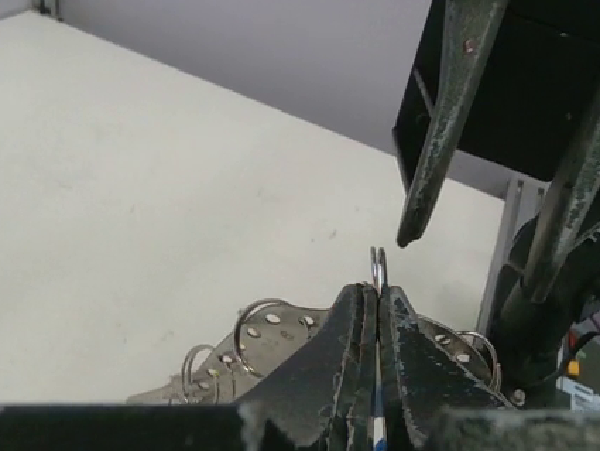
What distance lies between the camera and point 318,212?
0.648m

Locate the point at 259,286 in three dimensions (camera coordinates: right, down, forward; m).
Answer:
(-0.034, 0.053, 0.546)

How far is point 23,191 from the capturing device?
593 mm

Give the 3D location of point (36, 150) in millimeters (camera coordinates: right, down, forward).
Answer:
(-257, -74, 644)

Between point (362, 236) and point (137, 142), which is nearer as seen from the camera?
point (362, 236)

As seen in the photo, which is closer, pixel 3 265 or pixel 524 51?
pixel 524 51

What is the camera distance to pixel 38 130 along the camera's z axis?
2.205 ft

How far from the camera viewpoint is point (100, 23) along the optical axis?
91.3 centimetres

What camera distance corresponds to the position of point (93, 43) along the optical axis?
857mm

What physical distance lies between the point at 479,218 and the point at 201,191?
31.2 cm

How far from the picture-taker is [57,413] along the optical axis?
3.6 centimetres

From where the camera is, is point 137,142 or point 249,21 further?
point 249,21

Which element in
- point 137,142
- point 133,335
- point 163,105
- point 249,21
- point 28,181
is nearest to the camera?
point 133,335

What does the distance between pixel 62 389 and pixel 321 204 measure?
0.320 m

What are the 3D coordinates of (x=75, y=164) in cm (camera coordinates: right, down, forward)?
(-21.8, -6.0, 63.9)

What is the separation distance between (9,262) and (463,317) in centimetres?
38.8

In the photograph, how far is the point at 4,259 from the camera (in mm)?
520

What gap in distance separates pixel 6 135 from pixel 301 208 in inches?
11.95

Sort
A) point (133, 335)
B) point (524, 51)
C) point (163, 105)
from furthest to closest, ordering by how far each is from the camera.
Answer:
point (163, 105)
point (133, 335)
point (524, 51)

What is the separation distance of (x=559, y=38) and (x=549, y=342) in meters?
0.382

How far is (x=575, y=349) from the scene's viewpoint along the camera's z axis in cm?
53.2

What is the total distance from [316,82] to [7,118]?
0.371 metres

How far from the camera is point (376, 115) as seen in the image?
0.832 meters
